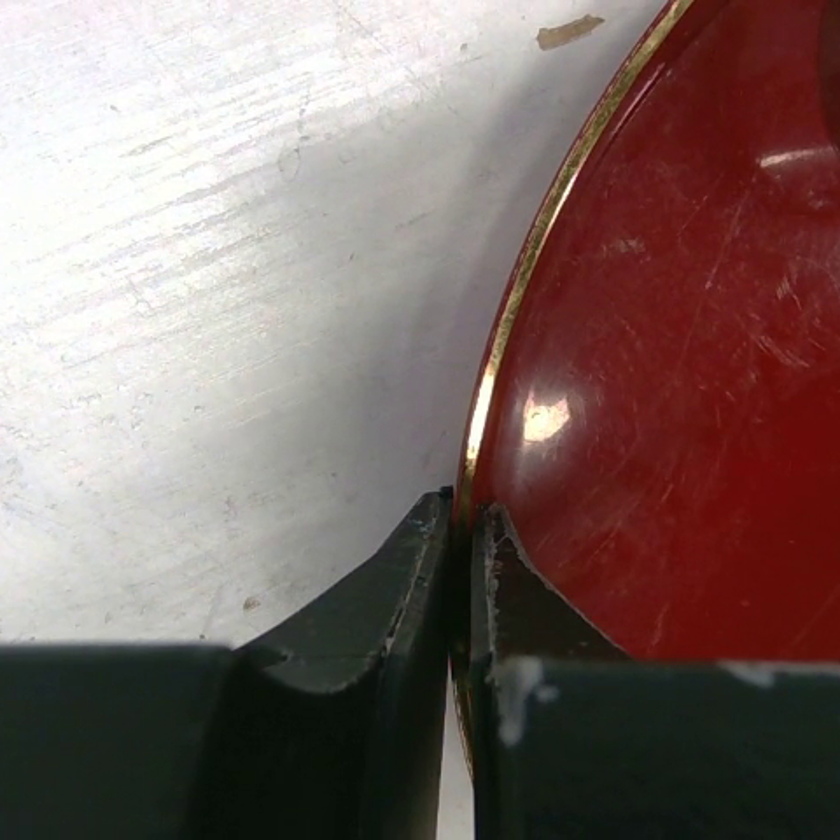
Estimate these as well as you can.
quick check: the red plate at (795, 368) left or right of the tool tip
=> right
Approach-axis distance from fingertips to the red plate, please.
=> 3.1 centimetres
